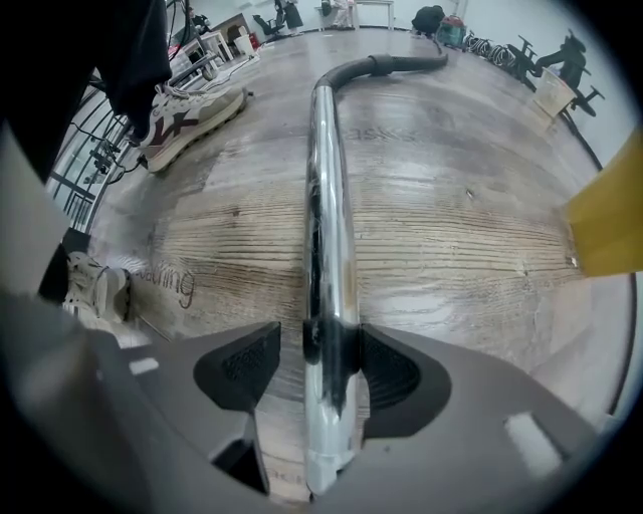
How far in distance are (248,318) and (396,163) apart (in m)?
0.19

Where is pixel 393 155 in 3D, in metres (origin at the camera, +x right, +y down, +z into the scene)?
(0.069, -0.097, 0.129)

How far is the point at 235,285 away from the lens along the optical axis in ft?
0.37

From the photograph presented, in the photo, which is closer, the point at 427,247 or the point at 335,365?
the point at 335,365

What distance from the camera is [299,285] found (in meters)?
0.11

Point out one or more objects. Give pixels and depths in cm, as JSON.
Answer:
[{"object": "chrome tube", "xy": [328, 200], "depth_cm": 10.8}]

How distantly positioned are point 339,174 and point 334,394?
161 mm

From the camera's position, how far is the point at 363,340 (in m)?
0.08

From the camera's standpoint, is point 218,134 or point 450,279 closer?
point 450,279

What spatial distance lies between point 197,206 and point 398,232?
0.693ft

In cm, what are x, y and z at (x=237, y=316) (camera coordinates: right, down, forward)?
(-6.8, 5.1, 10.7)

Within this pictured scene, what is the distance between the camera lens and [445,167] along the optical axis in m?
0.12

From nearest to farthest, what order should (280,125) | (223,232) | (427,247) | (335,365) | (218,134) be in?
1. (335,365)
2. (427,247)
3. (223,232)
4. (280,125)
5. (218,134)

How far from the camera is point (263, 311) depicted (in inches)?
4.16

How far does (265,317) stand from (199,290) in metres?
0.07

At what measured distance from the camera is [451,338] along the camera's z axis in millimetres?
82

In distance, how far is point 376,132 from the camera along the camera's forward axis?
5.54 inches

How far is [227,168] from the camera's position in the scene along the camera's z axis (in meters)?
0.15
